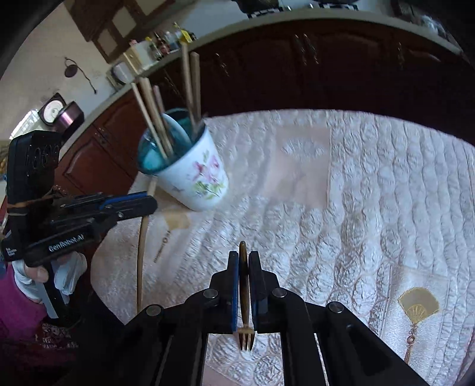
the stick at [144, 224] distance to camera (centimetres): 19.0
the quilted cream cloth distance to camera (centimetres): 20.6
the white floral cup distance to camera (centimetres): 24.7
grip width for the white floral cup (centimetres): 9.2
Euclidean the stick at [144, 224]–the white floral cup at [196, 180] (centimetres): 9.5
